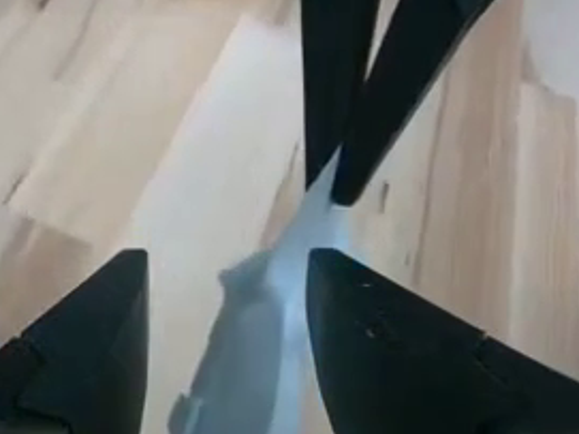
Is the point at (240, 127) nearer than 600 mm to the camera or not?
Yes
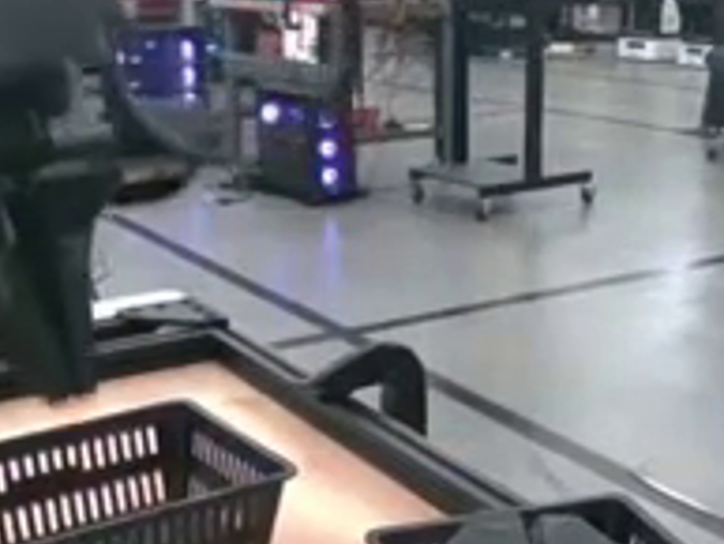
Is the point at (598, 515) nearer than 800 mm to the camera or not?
Yes
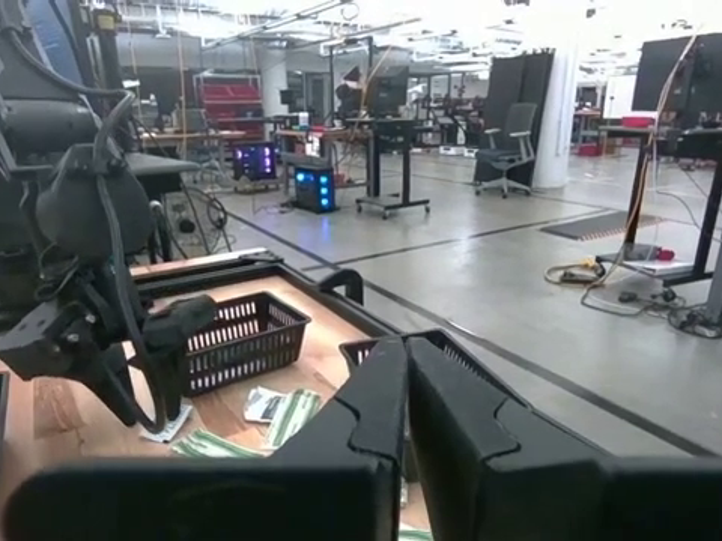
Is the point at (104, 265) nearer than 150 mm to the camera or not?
No
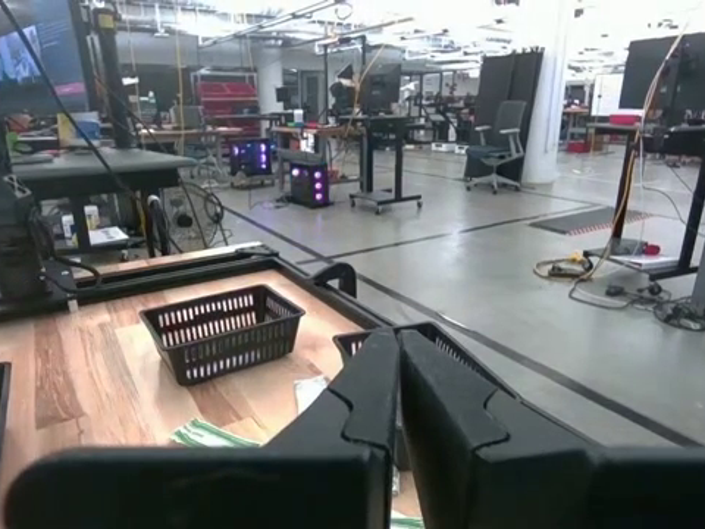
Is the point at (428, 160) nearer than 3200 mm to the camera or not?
No
